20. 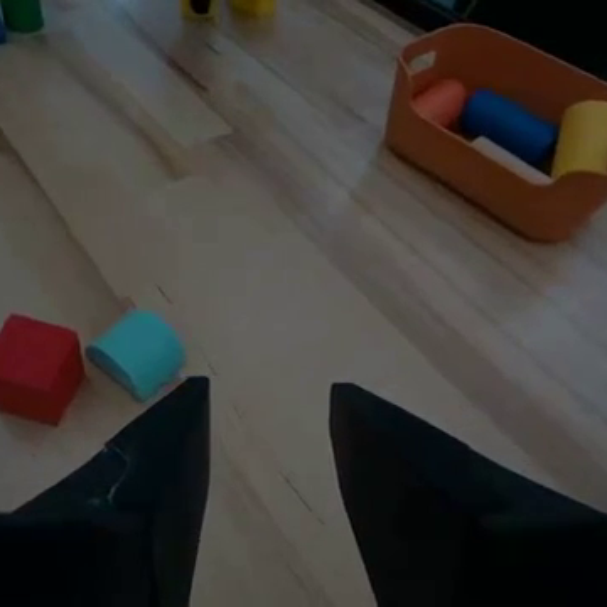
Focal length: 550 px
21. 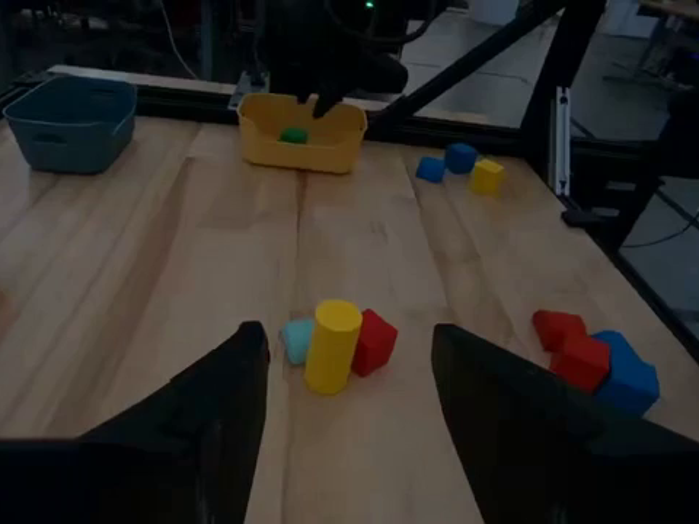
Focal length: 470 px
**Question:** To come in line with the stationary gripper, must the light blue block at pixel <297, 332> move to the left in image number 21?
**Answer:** no

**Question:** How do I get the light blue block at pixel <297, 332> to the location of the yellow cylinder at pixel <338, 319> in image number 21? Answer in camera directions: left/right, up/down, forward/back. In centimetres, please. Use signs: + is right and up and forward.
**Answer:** 2.6, 1.4, -4.5

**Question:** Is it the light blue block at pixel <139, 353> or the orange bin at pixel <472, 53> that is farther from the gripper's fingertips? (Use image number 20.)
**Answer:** orange bin

